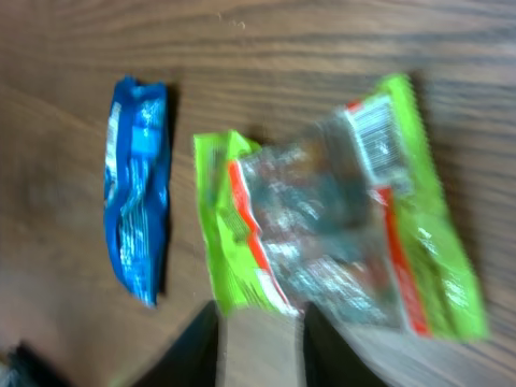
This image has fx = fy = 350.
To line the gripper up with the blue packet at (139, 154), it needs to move 8.8 cm to the left.
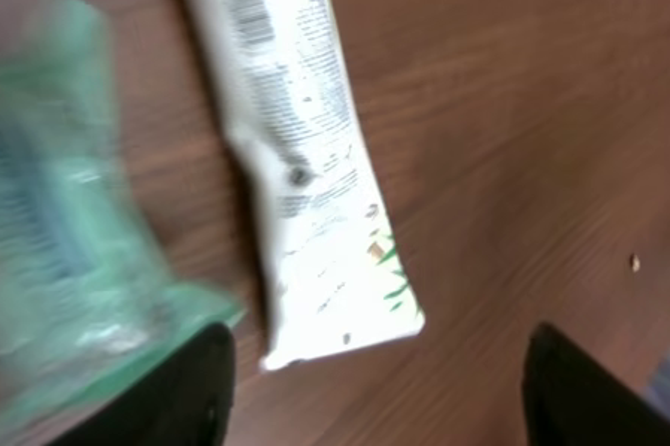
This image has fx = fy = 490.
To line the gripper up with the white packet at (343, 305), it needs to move 1.2 cm to the left.
